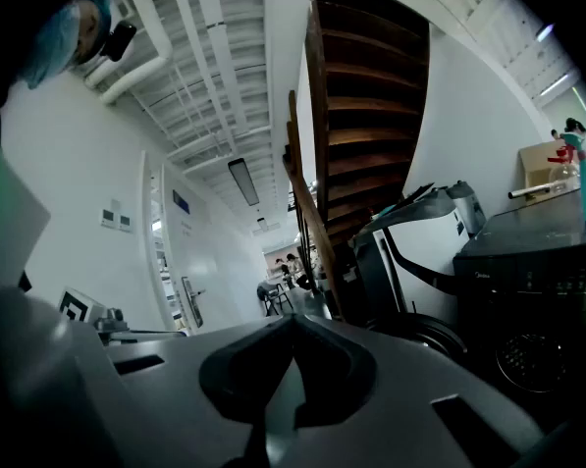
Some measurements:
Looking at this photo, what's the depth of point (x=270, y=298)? The distance between the lens and point (x=270, y=298) is 115.4in.
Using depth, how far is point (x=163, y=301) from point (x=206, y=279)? As the crow flies, point (x=163, y=301) to point (x=206, y=279) is 21.2in.
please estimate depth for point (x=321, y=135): The distance from the camera to point (x=321, y=135) is 41.9in.
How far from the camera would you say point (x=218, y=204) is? The z-distance from the camera to point (x=218, y=204) is 97.4in.
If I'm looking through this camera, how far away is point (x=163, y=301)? From the lens, point (x=163, y=301) is about 25.1in away.
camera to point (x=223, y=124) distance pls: Seen from the camera, point (x=223, y=124) lies at a depth of 43.7in.
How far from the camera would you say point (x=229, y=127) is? As far as I can tell, point (x=229, y=127) is 46.0in from the camera.
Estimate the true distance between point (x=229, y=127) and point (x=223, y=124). The distance of point (x=229, y=127) from point (x=223, y=124) is about 2.7in.
